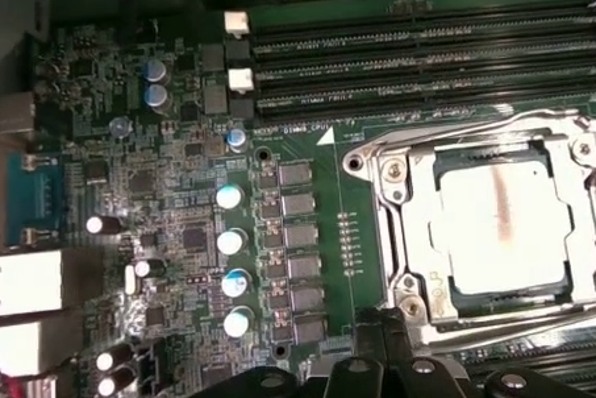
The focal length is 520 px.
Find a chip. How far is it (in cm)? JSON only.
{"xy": [295, 173], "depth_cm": 17.8}
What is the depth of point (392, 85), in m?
0.191
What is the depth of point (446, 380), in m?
0.105
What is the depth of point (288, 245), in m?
0.173
